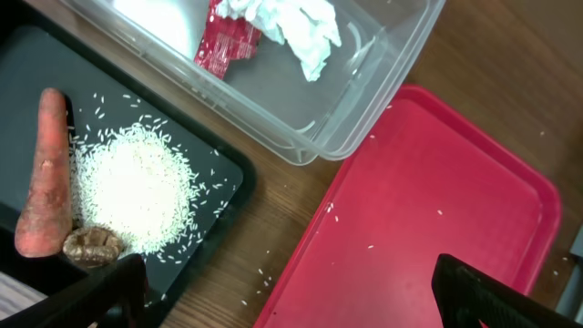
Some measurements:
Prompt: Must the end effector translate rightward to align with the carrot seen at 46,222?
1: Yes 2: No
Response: 2

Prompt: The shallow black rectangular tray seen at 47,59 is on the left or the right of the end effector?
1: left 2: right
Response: 1

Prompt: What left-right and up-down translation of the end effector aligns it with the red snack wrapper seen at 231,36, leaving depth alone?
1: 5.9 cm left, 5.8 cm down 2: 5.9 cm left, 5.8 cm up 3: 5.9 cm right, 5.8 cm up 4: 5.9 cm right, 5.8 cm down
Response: 2

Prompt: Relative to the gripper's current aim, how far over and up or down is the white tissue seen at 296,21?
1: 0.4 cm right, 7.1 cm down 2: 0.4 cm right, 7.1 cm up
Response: 2

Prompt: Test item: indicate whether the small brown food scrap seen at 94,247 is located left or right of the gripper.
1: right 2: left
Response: 2

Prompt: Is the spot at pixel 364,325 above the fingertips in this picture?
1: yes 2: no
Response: 2

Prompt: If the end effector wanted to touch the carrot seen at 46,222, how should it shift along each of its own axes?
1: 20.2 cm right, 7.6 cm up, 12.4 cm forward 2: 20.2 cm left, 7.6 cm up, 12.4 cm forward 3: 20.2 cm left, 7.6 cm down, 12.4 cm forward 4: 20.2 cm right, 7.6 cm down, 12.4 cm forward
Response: 3

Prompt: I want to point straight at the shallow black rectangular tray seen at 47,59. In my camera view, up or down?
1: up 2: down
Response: 1

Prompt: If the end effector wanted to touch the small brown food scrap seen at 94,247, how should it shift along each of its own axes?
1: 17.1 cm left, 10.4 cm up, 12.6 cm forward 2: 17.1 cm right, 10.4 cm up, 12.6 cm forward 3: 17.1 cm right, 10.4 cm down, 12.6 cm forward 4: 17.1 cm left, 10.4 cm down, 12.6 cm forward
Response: 4

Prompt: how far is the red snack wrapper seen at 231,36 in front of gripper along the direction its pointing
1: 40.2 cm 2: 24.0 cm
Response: 2

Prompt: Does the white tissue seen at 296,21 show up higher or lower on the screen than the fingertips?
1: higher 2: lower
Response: 1

